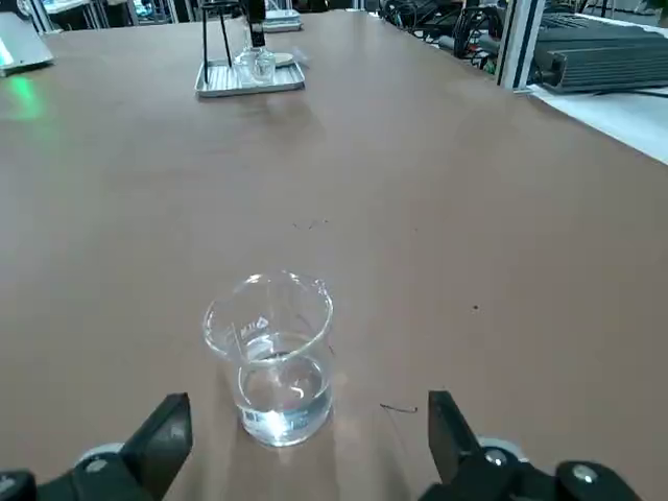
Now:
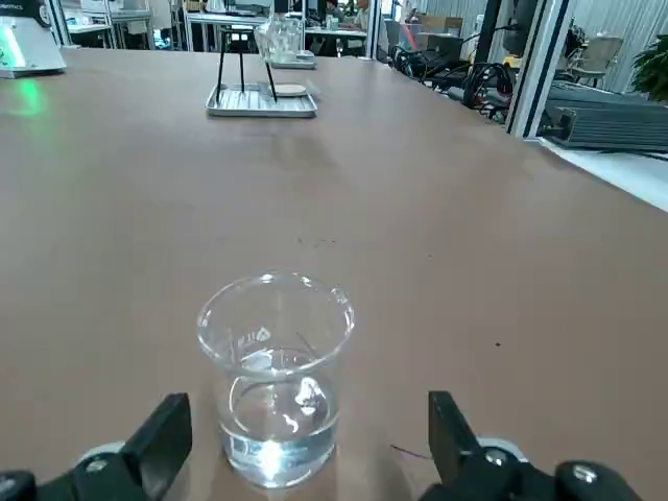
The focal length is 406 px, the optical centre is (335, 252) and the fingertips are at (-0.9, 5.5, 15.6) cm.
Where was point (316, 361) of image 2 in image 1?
[305, 345]
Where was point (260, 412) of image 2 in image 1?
[267, 387]
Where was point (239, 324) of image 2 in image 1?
[239, 319]
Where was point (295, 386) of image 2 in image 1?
[293, 363]
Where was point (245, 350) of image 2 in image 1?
[248, 337]
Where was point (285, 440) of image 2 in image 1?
[287, 409]
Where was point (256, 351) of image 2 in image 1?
[257, 337]
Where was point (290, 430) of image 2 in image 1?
[296, 397]
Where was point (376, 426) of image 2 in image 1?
[370, 388]
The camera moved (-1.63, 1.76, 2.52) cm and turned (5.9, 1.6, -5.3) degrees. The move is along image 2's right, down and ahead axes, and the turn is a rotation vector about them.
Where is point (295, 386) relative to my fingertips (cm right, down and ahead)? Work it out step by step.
Same point in image 1: (293, 363)
Lens distortion: small
With the camera's turn undone = (293, 363) rotated by (-5.9, -1.6, 5.3) degrees = (267, 405)
Parallax in x = 267 - 295 = -28 px
Pixels from centre = 267 - 335 = -68 px
Depth = (focal length * move right - pixels from centre * move ahead) / parallax = (406 * (-1.63) - (-68) * 2.52) / (-28) = (-661.78 - (-171.36)) / (-28) = -490.42 / (-28) = 17.5 cm
Right of the camera = (x - centre x) * depth / focal length = (295 - 335) * 17.5 / 406 = -1.7 cm
Down from the camera = (y - centre y) * depth / focal length = (386 - 252) * 17.5 / 406 = 5.8 cm
Offset = (right, down, depth) - fingertips = (-1.7, 5.8, 17.5) - (-0.9, 5.5, 15.6) = (-0.8, 0.3, 1.9) cm
Would closing now pinch that exact spot? no
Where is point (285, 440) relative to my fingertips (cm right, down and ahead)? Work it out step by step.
Same point in image 1: (287, 409)
Lens distortion: small
With the camera's turn undone = (287, 409) rotated by (-5.9, -1.6, 5.3) degrees = (256, 454)
Parallax in x = 256 - 285 = -29 px
Pixels from centre = 256 - 335 = -79 px
Depth = (focal length * move right - pixels from centre * move ahead) / parallax = (406 * (-1.63) - (-79) * 2.52) / (-29) = (-661.78 - (-199.08)) / (-29) = -462.7 / (-29) = 16.0 cm
Right of the camera = (x - centre x) * depth / focal length = (285 - 335) * 16.0 / 406 = -2.0 cm
Down from the camera = (y - centre y) * depth / focal length = (440 - 252) * 16.0 / 406 = 7.4 cm
Offset = (right, down, depth) - fingertips = (-2.0, 7.4, 16.0) - (-0.9, 5.5, 15.6) = (-1.1, 1.9, 0.4) cm
Would closing now pinch that exact spot? no
